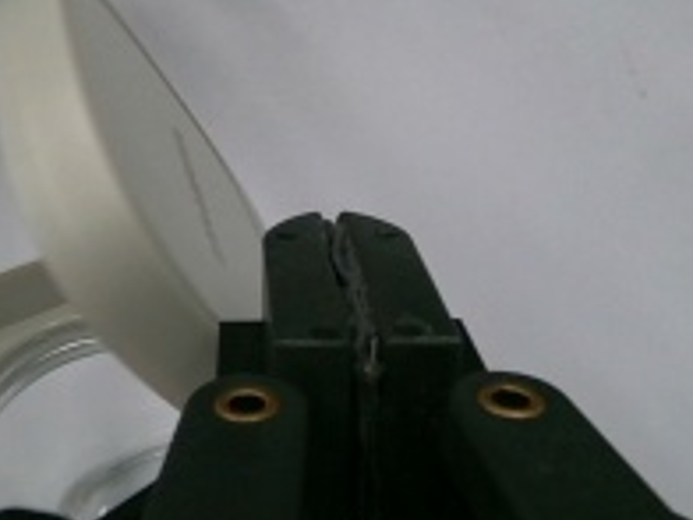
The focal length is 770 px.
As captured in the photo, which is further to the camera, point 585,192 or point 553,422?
point 585,192

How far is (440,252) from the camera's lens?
290mm

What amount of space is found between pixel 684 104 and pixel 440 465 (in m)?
0.290

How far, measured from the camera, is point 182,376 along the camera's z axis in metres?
0.096

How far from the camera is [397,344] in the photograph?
0.076 metres

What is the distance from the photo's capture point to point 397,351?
0.250 feet

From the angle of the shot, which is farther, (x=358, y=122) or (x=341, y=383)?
(x=358, y=122)

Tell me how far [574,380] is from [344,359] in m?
0.195

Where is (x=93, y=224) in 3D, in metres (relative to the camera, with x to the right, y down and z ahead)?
(-0.029, -0.004, 0.087)

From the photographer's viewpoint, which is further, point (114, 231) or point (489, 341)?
point (489, 341)

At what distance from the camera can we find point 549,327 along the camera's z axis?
0.269m

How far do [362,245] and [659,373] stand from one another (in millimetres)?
189

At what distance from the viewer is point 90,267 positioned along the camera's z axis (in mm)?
87

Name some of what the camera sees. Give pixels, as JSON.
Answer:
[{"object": "lid", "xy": [104, 175]}]

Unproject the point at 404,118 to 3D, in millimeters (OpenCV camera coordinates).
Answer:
(24, -61, 333)

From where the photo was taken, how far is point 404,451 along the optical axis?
0.078 metres

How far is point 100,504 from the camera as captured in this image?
240mm

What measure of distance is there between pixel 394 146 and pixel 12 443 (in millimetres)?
186
